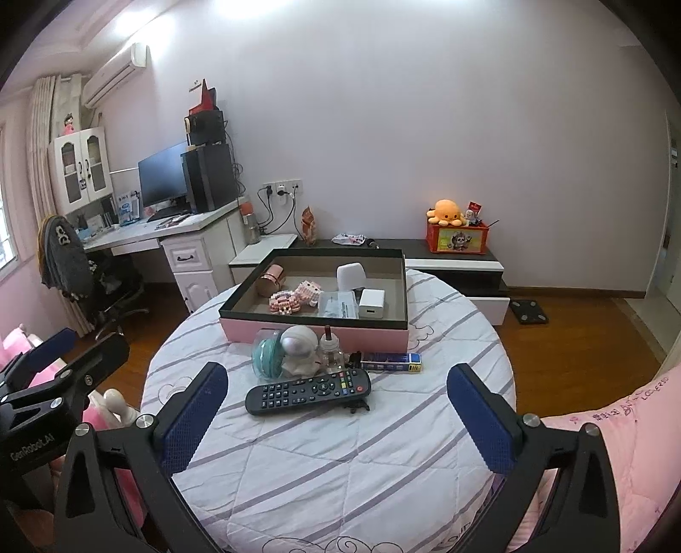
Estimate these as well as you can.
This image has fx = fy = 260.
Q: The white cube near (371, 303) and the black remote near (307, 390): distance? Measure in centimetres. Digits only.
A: 18.1
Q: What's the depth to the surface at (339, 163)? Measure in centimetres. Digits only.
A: 137.9
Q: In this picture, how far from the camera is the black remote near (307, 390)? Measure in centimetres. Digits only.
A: 29.2
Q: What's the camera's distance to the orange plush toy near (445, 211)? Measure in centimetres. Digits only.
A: 123.6
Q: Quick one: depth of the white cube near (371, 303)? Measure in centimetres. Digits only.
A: 41.6
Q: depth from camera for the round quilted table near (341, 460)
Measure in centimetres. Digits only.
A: 22.7
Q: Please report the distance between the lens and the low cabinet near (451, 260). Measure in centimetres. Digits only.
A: 127.1
